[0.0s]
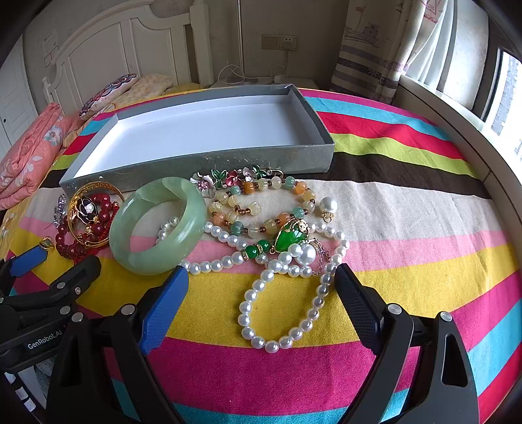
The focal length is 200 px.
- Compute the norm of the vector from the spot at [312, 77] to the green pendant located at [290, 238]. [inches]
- approximately 43 inches
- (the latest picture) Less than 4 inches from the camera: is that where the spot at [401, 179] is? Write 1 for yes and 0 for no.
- 0
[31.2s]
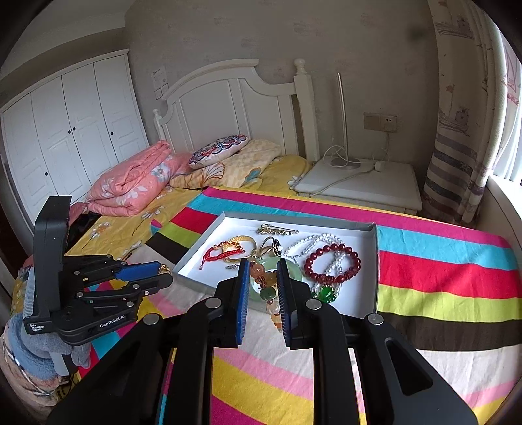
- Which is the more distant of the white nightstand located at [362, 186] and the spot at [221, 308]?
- the white nightstand located at [362, 186]
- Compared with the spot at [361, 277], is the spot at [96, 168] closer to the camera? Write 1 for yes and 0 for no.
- 0
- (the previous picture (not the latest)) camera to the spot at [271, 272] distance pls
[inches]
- approximately 5 inches
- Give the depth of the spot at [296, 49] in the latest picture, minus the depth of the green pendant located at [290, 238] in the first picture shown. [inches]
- 26 inches
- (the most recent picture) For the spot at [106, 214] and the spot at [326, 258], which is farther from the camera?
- the spot at [106, 214]
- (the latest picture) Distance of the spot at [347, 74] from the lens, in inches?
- approximately 29 inches
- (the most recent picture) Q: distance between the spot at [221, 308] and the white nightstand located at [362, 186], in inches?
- approximately 31 inches
